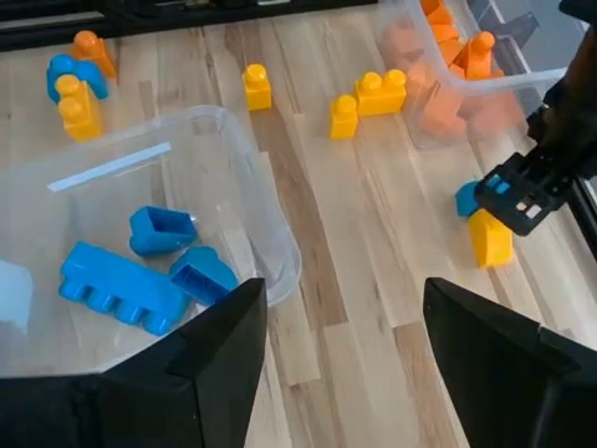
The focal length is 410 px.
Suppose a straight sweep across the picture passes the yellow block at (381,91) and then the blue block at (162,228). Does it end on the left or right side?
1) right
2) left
2
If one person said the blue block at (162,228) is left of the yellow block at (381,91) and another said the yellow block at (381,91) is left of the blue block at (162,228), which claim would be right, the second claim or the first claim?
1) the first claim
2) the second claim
1
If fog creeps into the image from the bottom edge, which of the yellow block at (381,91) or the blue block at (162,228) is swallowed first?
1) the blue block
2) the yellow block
1
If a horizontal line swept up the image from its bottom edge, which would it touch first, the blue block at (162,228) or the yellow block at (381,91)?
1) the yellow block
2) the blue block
2
